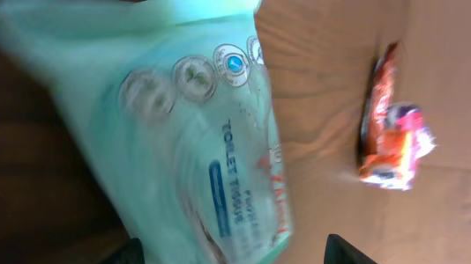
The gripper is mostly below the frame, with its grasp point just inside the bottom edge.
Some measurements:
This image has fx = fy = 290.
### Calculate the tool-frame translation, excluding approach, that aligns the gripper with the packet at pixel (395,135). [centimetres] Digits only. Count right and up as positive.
+21.7, -5.9

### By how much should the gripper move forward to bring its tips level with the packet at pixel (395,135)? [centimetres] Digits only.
28.4

